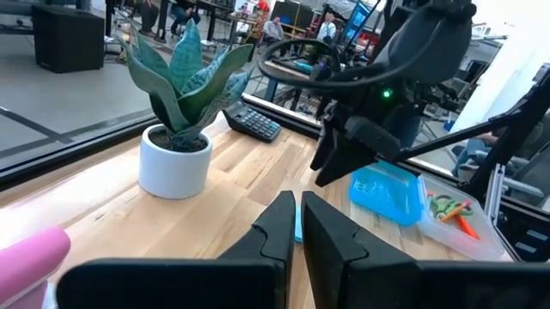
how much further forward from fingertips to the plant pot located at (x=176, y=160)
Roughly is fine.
Around 25 cm to go.
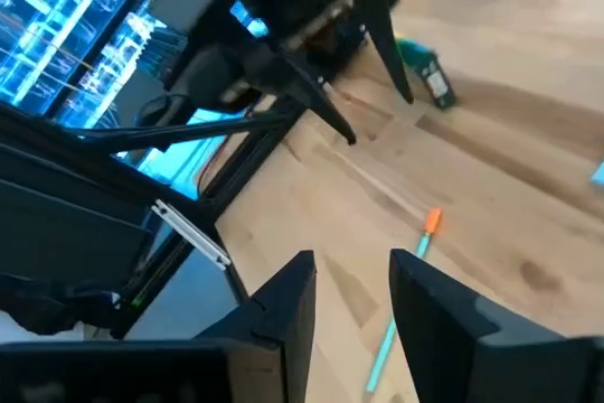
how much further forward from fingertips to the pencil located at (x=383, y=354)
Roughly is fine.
Around 18 cm to go.
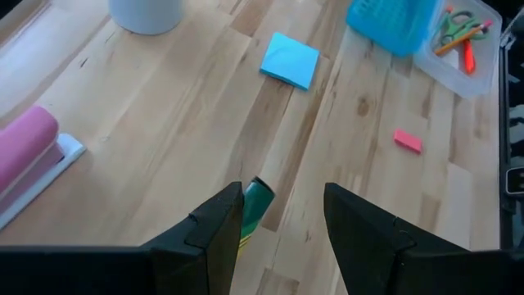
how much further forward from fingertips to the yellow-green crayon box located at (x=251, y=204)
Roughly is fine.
Around 12 cm to go.
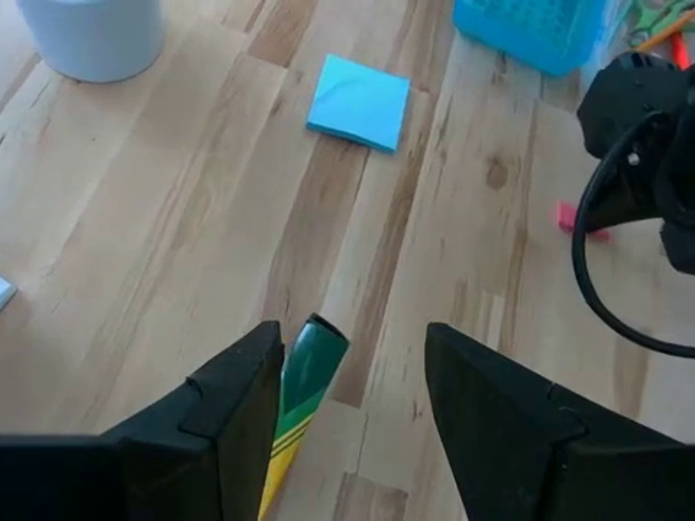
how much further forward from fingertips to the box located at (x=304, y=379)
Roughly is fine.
Around 11 cm to go.
